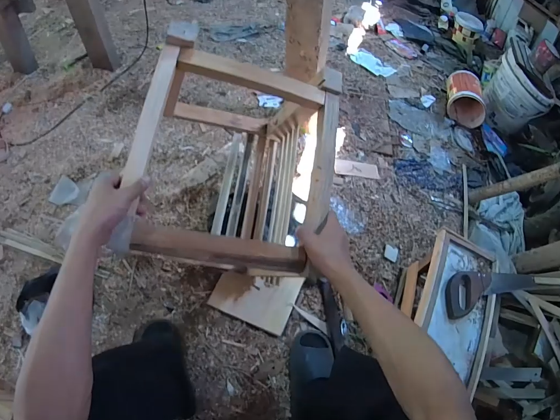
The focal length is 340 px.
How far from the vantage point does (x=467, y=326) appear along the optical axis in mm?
650

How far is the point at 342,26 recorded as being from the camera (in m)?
1.61

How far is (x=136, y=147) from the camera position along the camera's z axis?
462 millimetres

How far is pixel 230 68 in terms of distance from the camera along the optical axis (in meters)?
0.55

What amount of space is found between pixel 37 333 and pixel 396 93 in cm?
146.4

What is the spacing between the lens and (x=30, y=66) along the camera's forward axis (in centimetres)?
107.2

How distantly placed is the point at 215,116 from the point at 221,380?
657mm

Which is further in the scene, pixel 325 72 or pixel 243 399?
pixel 243 399

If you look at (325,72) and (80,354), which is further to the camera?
(325,72)

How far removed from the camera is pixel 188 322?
780 mm

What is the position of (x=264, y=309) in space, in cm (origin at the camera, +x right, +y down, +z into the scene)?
(-3.2, 24.0, 80.5)

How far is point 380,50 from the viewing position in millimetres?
1518

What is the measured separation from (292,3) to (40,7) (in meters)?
2.10

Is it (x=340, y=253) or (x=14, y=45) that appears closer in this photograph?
(x=340, y=253)

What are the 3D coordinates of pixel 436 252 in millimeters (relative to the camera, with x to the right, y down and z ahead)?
(382, 96, 747)

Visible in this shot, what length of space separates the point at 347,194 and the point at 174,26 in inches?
28.37

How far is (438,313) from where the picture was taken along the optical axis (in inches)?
26.06

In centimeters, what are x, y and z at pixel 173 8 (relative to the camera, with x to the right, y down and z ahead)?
(-52.4, -112.4, 157.0)

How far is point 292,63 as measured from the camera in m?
0.87

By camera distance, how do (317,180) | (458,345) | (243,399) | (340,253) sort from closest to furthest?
(340,253), (317,180), (458,345), (243,399)

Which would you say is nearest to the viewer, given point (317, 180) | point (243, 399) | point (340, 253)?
point (340, 253)

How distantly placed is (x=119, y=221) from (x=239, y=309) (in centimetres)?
47.0

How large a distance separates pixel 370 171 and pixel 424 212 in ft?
0.75
